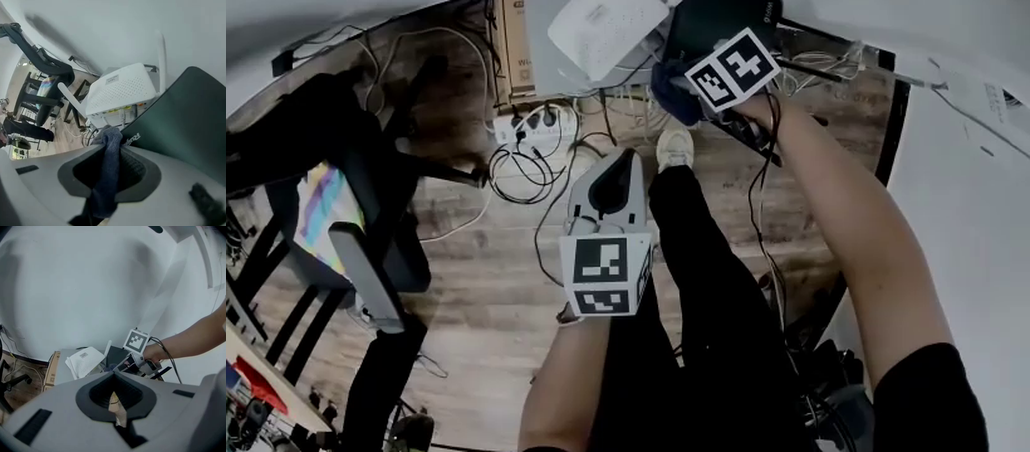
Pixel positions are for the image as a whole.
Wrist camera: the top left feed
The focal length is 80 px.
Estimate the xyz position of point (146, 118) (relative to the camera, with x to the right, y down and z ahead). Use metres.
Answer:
(0.052, 0.008, 0.115)

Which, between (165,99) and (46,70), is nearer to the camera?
(165,99)

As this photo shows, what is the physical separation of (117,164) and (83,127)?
0.732 m

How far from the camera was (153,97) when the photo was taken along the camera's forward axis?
0.136 metres

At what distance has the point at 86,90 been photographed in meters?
0.979

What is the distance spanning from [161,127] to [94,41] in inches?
16.20

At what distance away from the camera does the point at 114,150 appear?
0.306ft

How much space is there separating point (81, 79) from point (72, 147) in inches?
42.75

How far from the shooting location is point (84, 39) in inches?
11.02

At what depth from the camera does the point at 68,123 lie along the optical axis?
105.9cm

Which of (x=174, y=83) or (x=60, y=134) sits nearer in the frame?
(x=174, y=83)

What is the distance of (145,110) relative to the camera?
4.79 inches

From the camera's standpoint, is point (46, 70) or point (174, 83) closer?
point (174, 83)

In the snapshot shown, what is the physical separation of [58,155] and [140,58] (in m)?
0.327

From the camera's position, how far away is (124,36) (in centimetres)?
17.6

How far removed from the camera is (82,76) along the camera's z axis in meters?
1.265

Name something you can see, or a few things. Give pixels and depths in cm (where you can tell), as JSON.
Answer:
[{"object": "black router", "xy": [198, 114]}, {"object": "white router", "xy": [122, 92], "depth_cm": 16.9}]

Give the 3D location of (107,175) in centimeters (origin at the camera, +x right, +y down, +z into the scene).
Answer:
(-0.7, 7.8, 8.5)
